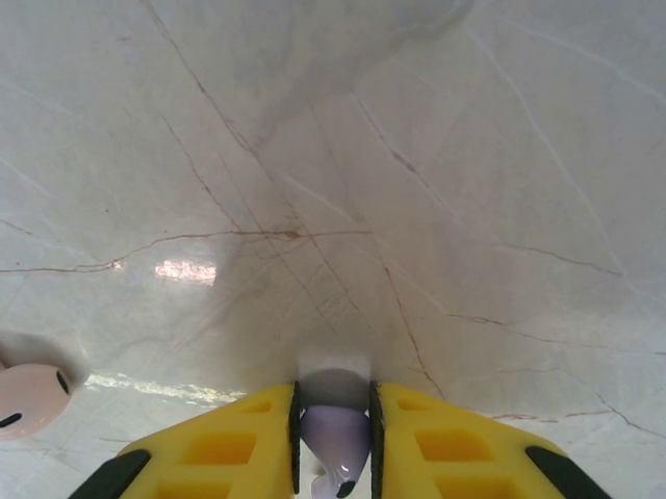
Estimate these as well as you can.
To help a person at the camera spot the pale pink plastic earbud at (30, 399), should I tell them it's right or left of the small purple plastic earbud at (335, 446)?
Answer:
left
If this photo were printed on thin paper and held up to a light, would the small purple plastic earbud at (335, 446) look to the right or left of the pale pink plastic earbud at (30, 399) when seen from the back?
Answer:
left
